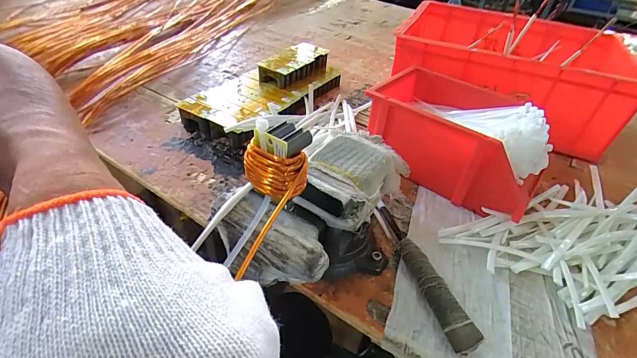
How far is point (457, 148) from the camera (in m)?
0.460
